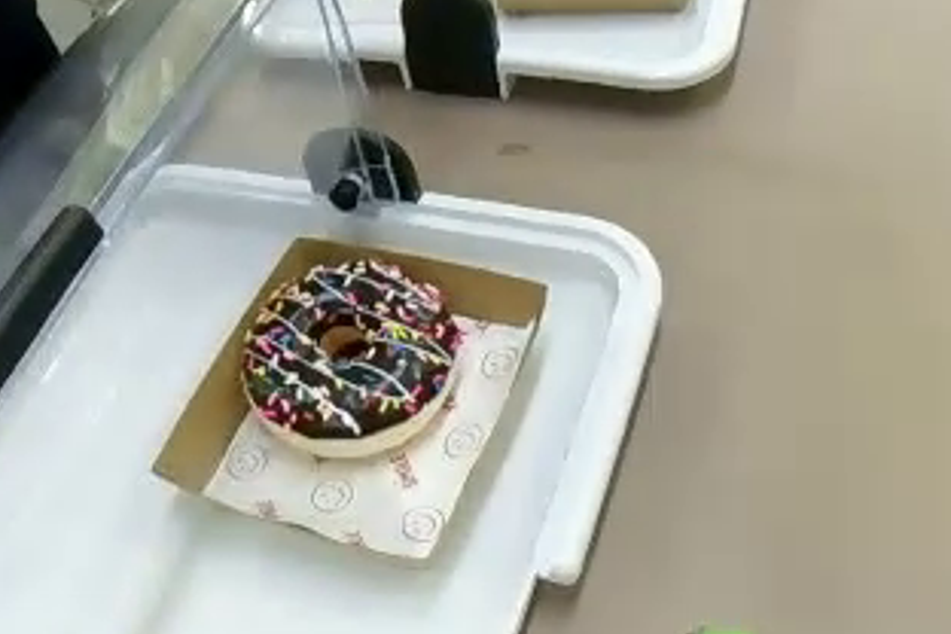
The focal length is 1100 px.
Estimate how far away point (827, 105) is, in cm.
56.0
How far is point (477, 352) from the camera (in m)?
0.478
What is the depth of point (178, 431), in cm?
46.6
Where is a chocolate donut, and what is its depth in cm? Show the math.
Pixel: (352, 349)
Endpoints: (257, 311), (440, 403)
Size in pixels = √((440 - 257)² + (403 - 311)²) = 205 px
True size ≈ 9.3 cm
Depth = focal length × true size / size in pixels = 1100 × 9.3 / 205 = 49.9 cm
